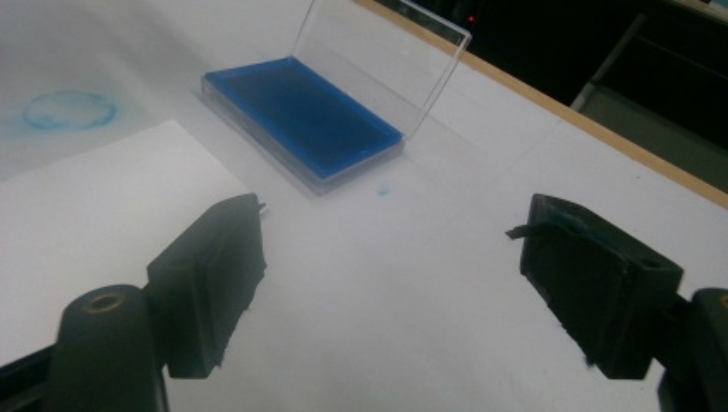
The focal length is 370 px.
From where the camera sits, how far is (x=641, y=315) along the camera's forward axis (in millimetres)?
68

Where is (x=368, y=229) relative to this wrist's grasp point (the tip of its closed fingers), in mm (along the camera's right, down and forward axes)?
(-6, 8, 116)

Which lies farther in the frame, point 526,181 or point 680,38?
point 680,38

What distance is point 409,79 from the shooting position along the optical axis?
283 mm

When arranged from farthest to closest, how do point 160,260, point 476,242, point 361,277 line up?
point 476,242 → point 361,277 → point 160,260

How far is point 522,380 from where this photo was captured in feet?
0.596

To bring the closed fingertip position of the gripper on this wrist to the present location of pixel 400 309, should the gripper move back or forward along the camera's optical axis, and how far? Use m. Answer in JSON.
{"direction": "forward", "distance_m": 0.081}

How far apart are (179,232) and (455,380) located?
6.16 inches

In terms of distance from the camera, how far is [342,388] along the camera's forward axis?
160 mm

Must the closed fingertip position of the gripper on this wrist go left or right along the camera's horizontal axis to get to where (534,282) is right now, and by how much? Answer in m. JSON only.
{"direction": "right", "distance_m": 0.035}

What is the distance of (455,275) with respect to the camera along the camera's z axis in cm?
21.8

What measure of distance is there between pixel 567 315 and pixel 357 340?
0.112 m

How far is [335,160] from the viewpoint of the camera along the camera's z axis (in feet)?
0.800

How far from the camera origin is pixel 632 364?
71 mm

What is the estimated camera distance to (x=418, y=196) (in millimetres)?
261

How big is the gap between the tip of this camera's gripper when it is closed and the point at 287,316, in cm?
9.1

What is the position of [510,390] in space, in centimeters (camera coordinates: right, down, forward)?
(7.0, 8.8, 17.6)

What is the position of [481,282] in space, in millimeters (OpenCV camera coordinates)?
(70, 45, 220)

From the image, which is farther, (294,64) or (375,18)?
(294,64)

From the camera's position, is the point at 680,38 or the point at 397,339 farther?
the point at 680,38

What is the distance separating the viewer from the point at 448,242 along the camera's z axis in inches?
9.29

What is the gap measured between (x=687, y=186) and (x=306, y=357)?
0.458m

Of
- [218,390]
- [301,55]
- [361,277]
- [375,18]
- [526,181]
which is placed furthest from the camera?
[301,55]

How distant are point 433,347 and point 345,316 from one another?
0.150ft

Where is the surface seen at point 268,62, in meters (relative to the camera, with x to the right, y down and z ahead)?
(-0.079, -0.120, 0.312)

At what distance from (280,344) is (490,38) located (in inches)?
72.92

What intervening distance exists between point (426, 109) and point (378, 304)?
0.155 metres
